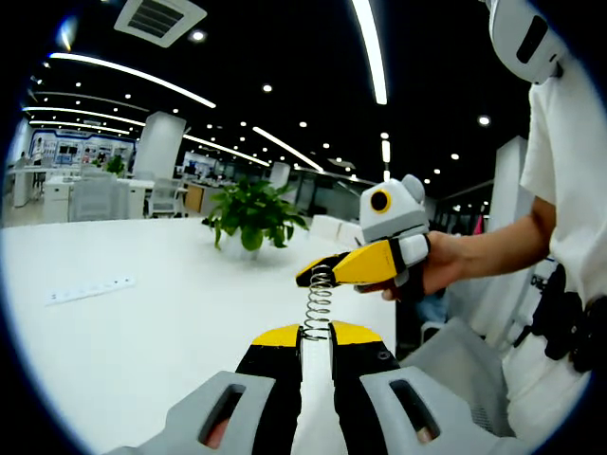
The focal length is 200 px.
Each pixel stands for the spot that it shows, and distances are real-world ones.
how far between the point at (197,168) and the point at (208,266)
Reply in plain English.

The distance is about 6273 mm.

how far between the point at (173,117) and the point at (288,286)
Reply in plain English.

The distance is about 6011 mm.

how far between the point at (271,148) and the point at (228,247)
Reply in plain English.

The distance is about 5605 mm.

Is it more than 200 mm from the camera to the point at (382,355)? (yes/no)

no

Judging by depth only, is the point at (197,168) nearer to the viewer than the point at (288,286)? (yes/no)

no

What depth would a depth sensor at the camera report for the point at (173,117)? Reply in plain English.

Depth: 3914 mm.

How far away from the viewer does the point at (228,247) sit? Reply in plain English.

It's 700 mm away.

